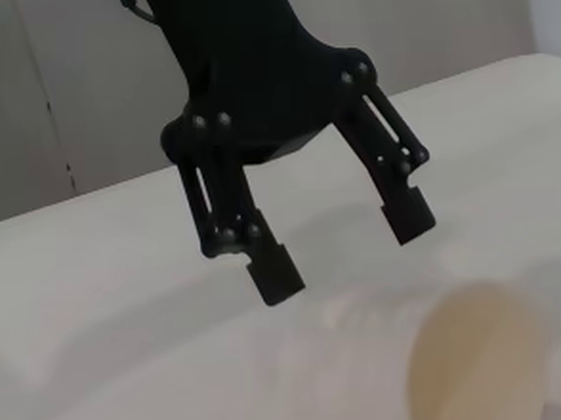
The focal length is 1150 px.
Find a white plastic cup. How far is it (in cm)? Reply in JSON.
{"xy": [430, 375], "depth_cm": 44.1}
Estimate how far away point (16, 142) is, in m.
1.749
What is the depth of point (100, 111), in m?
1.774
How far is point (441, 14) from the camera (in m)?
1.292
